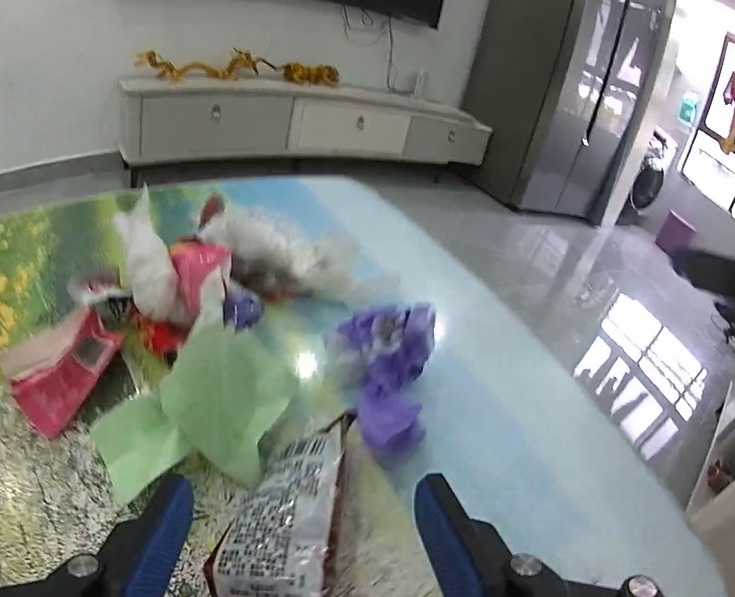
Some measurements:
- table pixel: (x=556, y=457)
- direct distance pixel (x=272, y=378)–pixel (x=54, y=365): 113 mm
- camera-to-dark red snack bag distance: 124 mm
